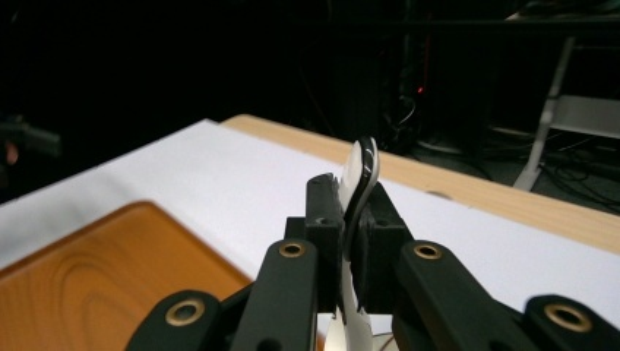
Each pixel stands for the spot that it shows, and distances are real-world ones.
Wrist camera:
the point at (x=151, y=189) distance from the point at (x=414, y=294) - 53.5 centimeters.
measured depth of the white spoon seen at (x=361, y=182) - 8.1 centimeters.
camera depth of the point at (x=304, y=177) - 48.6 centimeters.
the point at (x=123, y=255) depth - 38.6 centimeters.
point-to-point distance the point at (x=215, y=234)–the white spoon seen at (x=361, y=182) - 35.4 centimeters.
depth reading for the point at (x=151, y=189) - 51.8 centimeters.
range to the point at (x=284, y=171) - 51.0 centimeters.
